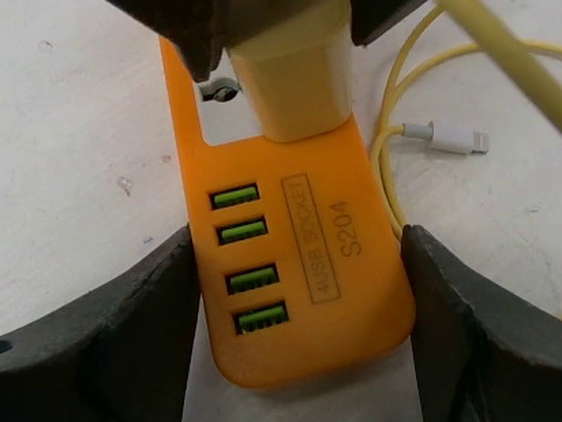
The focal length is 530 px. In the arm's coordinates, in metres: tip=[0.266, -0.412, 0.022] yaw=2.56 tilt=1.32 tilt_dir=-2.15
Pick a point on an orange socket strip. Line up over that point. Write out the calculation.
Orange socket strip: at (322, 168)
Spot straight below the gripper: (308, 239)
Error right in the picture ≈ 0.005 m
Error up in the picture ≈ 0.011 m
Picture right, in the arm's axes = (cos(yaw), sin(yaw)) = (cos(2.56), sin(2.56)) = (-0.836, 0.549)
Picture up, in the arm's axes = (-sin(yaw), cos(yaw)) = (-0.549, -0.836)
Move = error right × picture right + error up × picture up = 0.005 × (-0.836, 0.549) + 0.011 × (-0.549, -0.836) = (-0.010, -0.006) m
New position = tip + move = (0.266, -0.412) + (-0.010, -0.006) = (0.256, -0.418) m
Length of the move = √((-0.010)² + (-0.006)²) = 0.012 m
Lined up already (within 0.02 m)? 0.012 < 0.02, so yes
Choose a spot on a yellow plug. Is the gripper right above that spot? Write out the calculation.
Yellow plug: at (289, 52)
Spot straight below the gripper: (308, 239)
Error right in the picture ≈ -0.002 m
Error up in the picture ≈ 0.017 m
Picture right, in the arm's axes = (cos(yaw), sin(yaw)) = (cos(2.56), sin(2.56)) = (-0.836, 0.549)
Picture up, in the arm's axes = (-sin(yaw), cos(yaw)) = (-0.549, -0.836)
Move = error right × picture right + error up × picture up = -0.002 × (-0.836, 0.549) + 0.017 × (-0.549, -0.836) = (-0.008, -0.015) m
New position = tip + move = (0.266, -0.412) + (-0.008, -0.015) = (0.258, -0.427) m
Length of the move = √((-0.008)² + (-0.015)²) = 0.017 m
Lined up (within 0.02 m)? 0.017 < 0.02, so yes
